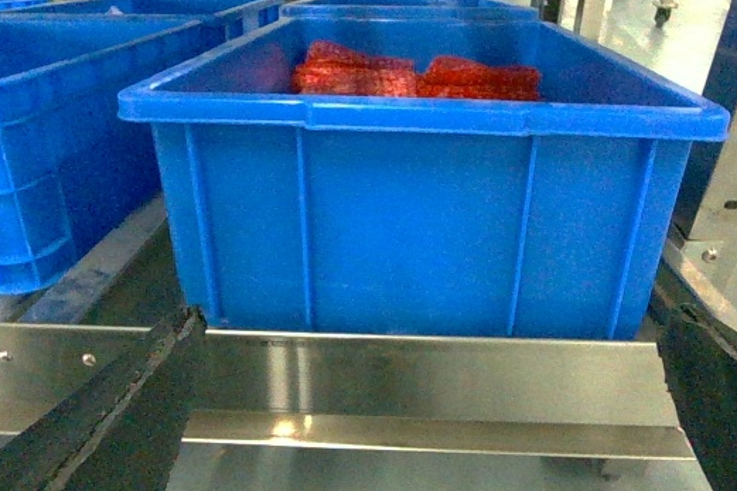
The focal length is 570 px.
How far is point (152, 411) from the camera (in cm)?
8.0
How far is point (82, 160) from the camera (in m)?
0.470
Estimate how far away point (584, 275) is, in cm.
35.9
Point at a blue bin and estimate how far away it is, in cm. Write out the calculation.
Position in the image: (328, 214)
Endpoints: (161, 170), (679, 182)
Size in the image = √((679 − 161)² + (182 − 170)²) = 518 px
Real size ≈ 30.9 cm
Distance from the camera = focal length × real size ÷ size in the image = 570 × 30.9 ÷ 518 = 34.0 cm
